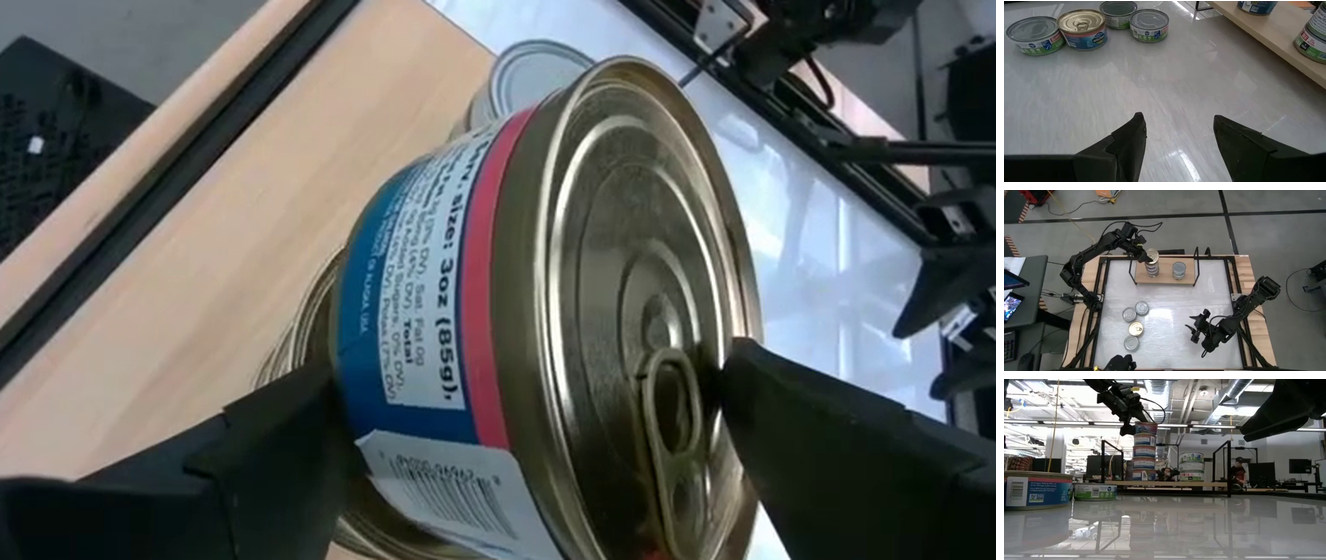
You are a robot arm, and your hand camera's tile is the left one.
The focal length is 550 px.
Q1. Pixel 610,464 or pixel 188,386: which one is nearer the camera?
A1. Pixel 610,464

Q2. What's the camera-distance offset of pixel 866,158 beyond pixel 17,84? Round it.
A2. 9 cm

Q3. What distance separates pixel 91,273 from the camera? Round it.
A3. 25 cm

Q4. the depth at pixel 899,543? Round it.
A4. 7 cm

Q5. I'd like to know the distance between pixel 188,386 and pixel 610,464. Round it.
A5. 22 cm

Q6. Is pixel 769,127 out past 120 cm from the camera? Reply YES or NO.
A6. NO

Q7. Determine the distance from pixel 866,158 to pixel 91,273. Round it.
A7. 73 cm

